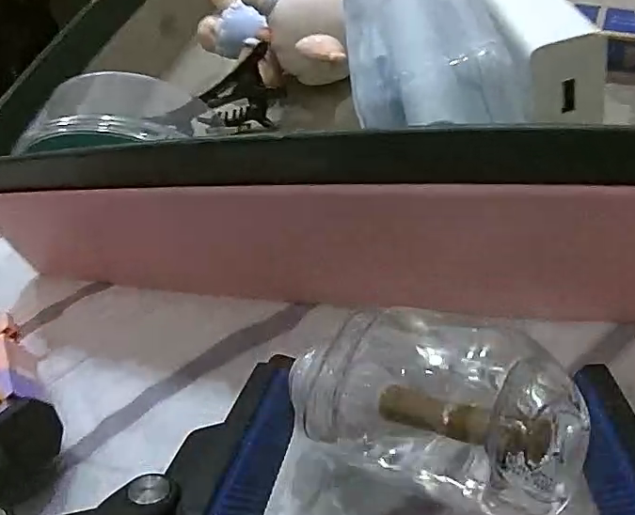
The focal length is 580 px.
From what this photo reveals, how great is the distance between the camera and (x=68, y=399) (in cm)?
16.7

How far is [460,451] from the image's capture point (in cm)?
10.1

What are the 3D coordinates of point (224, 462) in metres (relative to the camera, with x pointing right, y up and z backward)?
(-0.015, -0.032, -0.086)

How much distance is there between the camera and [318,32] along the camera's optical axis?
0.620ft

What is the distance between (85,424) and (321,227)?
0.096m

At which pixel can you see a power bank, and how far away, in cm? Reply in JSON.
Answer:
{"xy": [547, 39], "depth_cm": 13.0}

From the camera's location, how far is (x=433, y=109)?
107 millimetres

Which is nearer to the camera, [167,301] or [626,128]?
[626,128]

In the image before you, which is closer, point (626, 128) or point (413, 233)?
point (626, 128)

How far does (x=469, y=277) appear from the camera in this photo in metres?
0.126

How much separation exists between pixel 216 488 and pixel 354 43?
9.6 centimetres

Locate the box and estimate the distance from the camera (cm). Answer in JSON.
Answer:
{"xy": [439, 237], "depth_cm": 11.8}

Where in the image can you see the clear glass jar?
(439, 420)

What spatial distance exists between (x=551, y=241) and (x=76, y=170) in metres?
0.121

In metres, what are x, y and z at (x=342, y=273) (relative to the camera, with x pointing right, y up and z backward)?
(0.006, -0.004, -0.141)

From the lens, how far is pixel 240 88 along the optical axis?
0.198m

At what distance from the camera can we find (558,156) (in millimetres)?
93

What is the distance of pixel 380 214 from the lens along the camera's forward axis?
0.387ft

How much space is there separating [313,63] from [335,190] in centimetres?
9.5

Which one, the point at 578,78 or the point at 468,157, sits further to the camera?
the point at 578,78
